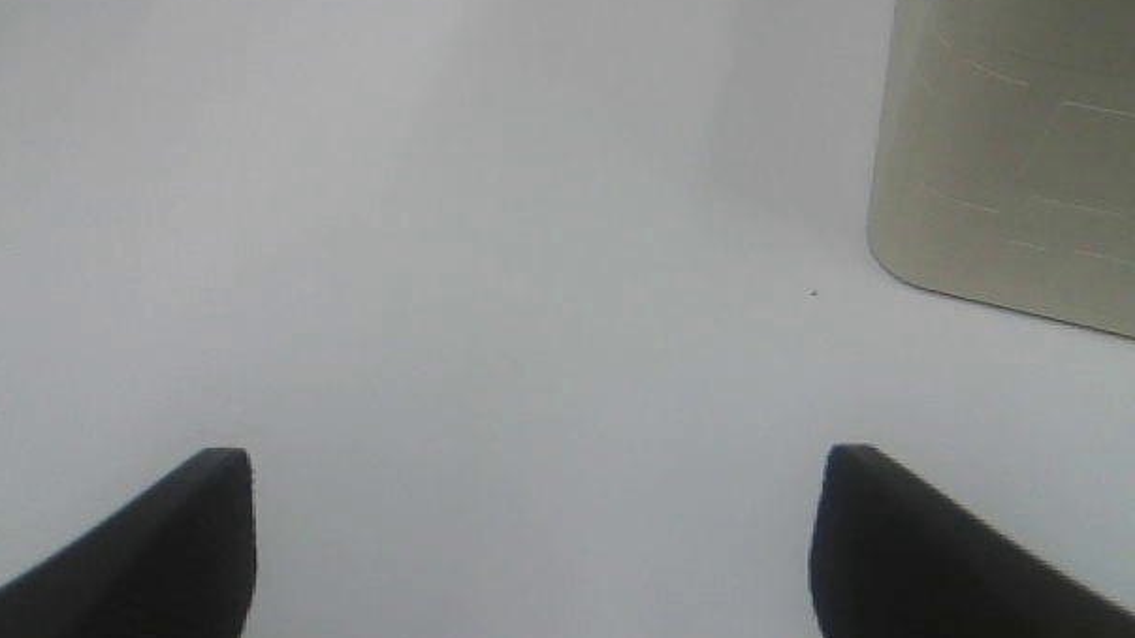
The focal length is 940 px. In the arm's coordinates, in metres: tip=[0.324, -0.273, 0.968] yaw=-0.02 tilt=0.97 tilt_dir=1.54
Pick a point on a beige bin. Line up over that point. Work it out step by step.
Beige bin: pixel (1004, 194)
Spot straight below the gripper: below the picture
Offset right in the picture ≈ 0.208 m
Offset up in the picture ≈ 0.210 m
Picture right, in the arm's axes = (cos(yaw), sin(yaw)) = (cos(-0.02), sin(-0.02)) = (1.000, -0.020)
Picture up, in the arm's axes = (-sin(yaw), cos(yaw)) = (0.020, 1.000)
Move = offset right · picture right + offset up · picture up = 0.208 · (1.000, -0.020) + 0.210 · (0.020, 1.000) = (0.212, 0.206) m
New position = tip + move = (0.324, -0.273) + (0.212, 0.206) = (0.536, -0.067) m
Distance to move = √(0.212² + 0.206²) = 0.296 m
Lined up before moving (within 0.02 m)? 0.296 ≥ 0.02, so no
